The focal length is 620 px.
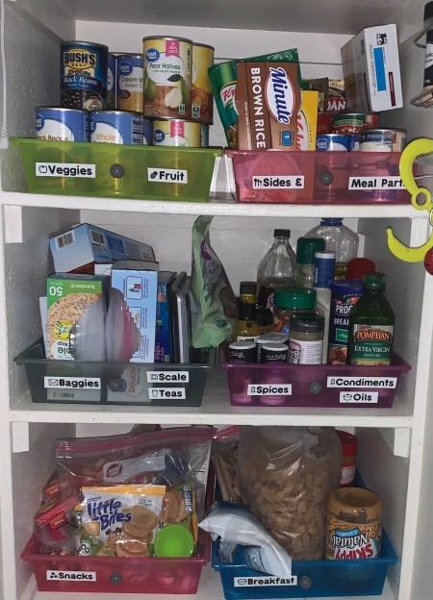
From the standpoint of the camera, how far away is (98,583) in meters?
1.09

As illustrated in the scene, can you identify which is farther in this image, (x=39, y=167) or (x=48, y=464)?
(x=48, y=464)

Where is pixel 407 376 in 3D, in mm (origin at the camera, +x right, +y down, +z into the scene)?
(329, 132, 1064)

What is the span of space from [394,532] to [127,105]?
0.91 metres

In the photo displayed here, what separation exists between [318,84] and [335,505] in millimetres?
765

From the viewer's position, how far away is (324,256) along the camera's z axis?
1121 mm

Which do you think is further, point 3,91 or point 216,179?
point 216,179

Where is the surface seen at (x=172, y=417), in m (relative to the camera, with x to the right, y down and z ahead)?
(-0.07, 0.19, 1.01)

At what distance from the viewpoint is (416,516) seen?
1.05m

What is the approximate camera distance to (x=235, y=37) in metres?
1.29

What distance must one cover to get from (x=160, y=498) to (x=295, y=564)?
0.26 m

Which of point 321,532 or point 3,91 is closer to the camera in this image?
point 3,91

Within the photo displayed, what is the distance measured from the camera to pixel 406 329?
1.08 meters

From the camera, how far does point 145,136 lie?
99 cm

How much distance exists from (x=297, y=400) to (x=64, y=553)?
490mm

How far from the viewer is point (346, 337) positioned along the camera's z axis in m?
1.08

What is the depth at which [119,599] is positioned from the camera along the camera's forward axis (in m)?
1.08

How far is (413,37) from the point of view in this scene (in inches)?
41.3

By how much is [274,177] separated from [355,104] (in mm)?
286

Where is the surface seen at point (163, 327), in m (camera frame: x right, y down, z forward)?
(-0.09, 0.05, 1.05)

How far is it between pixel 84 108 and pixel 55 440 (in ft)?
2.29
